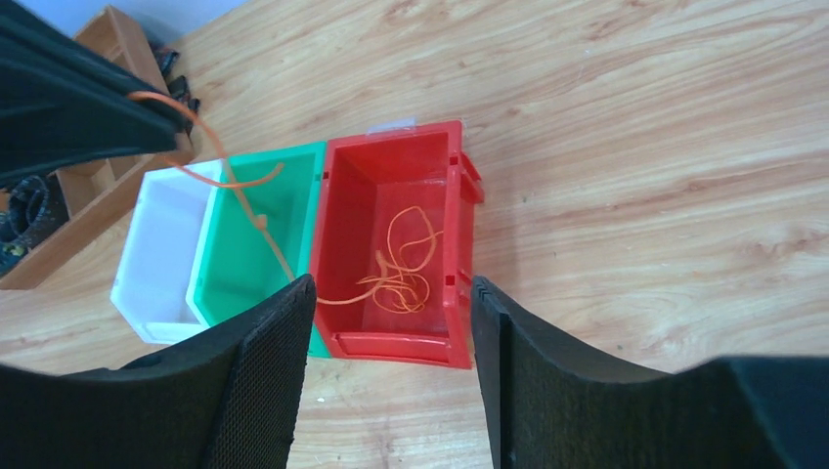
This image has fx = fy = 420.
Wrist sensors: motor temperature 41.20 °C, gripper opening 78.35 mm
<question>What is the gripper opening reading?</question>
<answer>78.35 mm</answer>
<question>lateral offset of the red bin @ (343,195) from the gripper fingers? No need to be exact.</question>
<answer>Left by 5 centimeters.</answer>
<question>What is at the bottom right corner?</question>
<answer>A black gripper finger</answer>
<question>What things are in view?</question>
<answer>Red, green and white bins, orange string, a wooden box, black gripper parts, a wooden surface</answer>
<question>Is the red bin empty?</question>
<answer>No, it has some orange string in it.</answer>
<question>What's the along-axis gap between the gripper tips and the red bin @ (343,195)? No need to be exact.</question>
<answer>18 centimeters.</answer>
